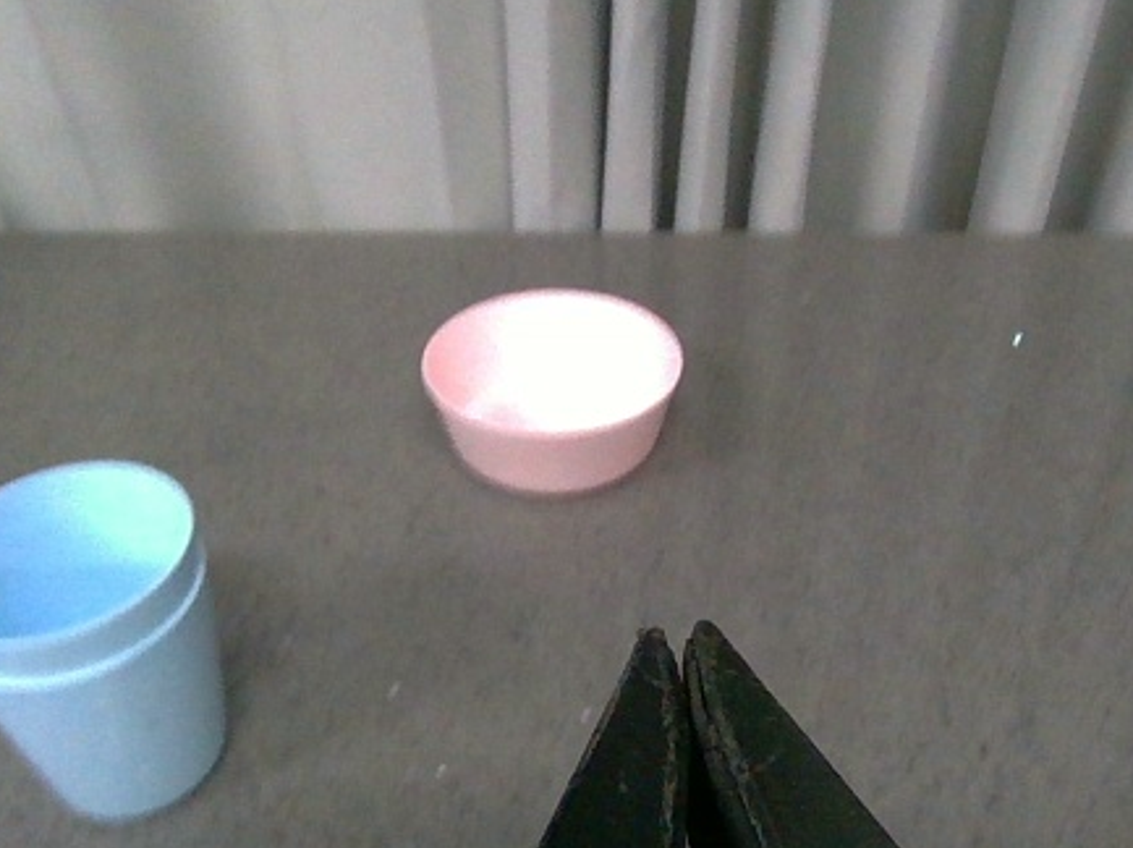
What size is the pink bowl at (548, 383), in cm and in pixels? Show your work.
True span ≈ 11.3 cm
Edge pixels: (430, 392), (671, 392)
Span in the image = 671 − 430 = 241 px
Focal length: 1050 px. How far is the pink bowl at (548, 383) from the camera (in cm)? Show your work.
Depth = focal length × true span / span in the image = 1050 × 11.3 / 241 = 49.2 cm
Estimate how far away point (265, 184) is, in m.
0.71
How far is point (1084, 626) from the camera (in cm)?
41.5
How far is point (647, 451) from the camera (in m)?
0.49
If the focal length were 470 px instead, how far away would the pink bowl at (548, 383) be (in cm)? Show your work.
Depth = focal length × true span / span in the image = 470 × 11.3 / 241 = 22.0 cm
